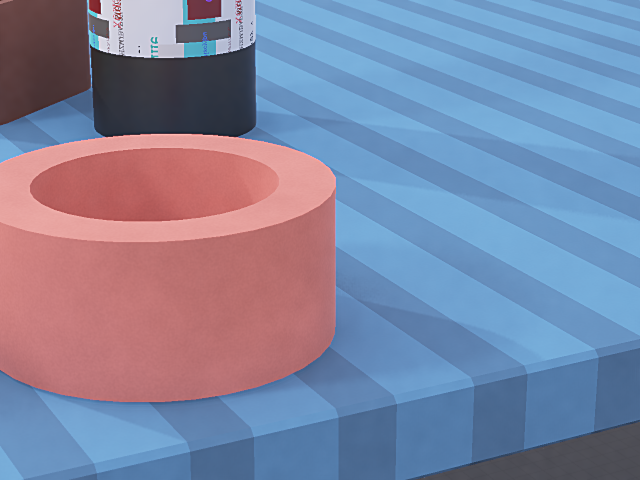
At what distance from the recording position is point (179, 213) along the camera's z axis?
514mm

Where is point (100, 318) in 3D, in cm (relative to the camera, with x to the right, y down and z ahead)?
(-6.1, 2.2, 42.8)

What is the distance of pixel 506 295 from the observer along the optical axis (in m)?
0.515

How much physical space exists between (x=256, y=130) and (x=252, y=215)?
275 millimetres

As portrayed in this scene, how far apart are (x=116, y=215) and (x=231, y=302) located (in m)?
0.093

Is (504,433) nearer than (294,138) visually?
Yes

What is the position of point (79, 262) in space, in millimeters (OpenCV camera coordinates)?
(-66, 6, 423)

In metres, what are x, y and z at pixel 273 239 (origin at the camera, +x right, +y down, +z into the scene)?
(-0.013, 0.000, 0.434)

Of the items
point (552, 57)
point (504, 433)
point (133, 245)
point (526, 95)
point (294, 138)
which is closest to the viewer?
point (133, 245)

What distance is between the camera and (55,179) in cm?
48.9

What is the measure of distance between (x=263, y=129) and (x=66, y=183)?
22.9cm

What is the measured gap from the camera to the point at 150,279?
1.387 ft

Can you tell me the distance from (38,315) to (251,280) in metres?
0.061

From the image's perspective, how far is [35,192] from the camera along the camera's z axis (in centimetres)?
47.6

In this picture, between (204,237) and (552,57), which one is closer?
(204,237)

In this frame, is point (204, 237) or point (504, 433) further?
point (504, 433)

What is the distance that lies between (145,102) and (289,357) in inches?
10.21

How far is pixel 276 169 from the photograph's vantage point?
0.484 metres

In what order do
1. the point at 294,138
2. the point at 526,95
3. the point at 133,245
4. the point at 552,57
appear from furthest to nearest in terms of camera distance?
the point at 552,57
the point at 526,95
the point at 294,138
the point at 133,245

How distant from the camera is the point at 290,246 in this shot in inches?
17.32

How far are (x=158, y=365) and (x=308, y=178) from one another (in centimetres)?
8.1

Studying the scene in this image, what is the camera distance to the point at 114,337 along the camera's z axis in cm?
42.9

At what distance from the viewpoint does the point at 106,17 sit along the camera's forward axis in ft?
2.227
